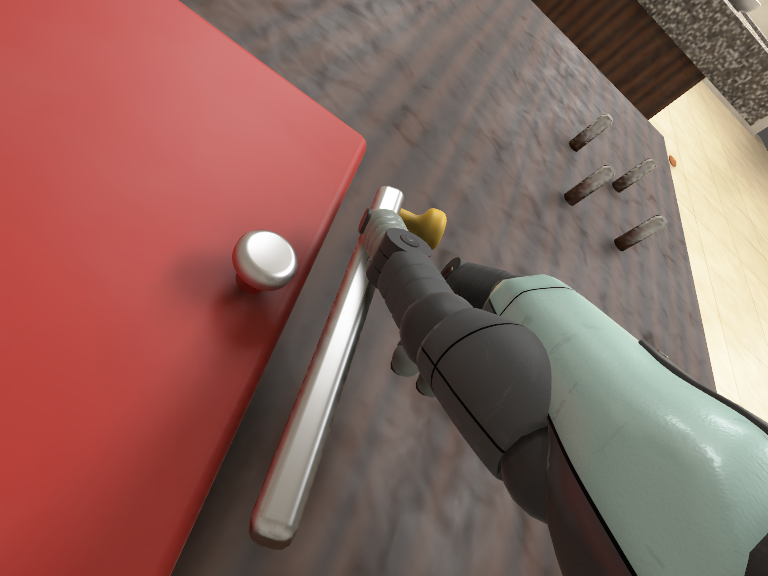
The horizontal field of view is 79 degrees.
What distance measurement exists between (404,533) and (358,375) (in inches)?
3.03

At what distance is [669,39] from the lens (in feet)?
4.07

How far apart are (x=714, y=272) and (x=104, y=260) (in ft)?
13.13

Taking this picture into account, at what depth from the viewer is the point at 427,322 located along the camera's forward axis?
0.394 feet

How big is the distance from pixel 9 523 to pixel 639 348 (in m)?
0.14

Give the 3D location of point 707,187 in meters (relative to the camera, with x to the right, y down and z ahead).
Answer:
(3.057, -0.950, 4.389)

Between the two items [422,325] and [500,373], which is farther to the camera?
[422,325]

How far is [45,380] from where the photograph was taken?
4.35 inches

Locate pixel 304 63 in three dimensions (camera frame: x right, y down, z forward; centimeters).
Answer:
(-5.9, -16.6, 34.3)

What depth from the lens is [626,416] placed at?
77mm

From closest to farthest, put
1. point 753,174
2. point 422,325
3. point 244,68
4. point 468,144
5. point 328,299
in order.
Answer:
point 422,325, point 244,68, point 328,299, point 468,144, point 753,174

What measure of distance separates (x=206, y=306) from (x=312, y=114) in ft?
0.37

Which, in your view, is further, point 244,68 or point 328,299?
point 328,299

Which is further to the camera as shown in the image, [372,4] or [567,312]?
[372,4]

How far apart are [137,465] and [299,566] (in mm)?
103

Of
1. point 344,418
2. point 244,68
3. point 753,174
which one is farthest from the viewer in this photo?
point 753,174

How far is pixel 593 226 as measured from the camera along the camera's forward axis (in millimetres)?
498

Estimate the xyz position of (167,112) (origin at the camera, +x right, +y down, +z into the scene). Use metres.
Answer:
(-0.078, -0.063, 0.167)

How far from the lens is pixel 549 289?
125 millimetres

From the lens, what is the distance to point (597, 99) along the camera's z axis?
734mm

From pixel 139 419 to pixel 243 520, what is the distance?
0.09 meters

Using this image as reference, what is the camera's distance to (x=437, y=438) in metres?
0.25

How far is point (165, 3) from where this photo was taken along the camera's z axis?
19.2 centimetres
